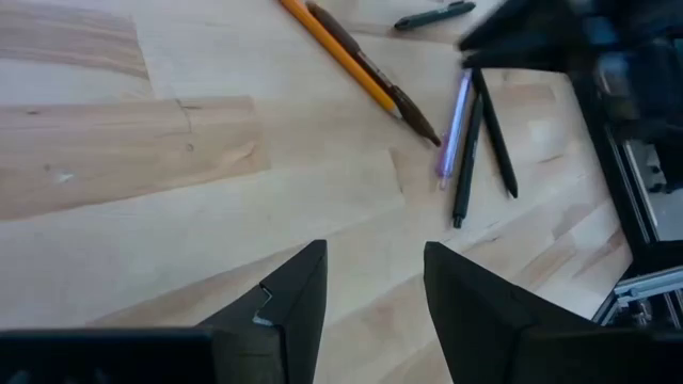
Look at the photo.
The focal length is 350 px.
Can you tell how far the loose purple pen at [455, 122] is from the camera (mm)? -> roughly 303 mm
how much do i slide the jaws over and up or down so they're lined up on the loose purple pen at [455, 122]
In mm, please. -> right: 86 mm, then up: 12 mm
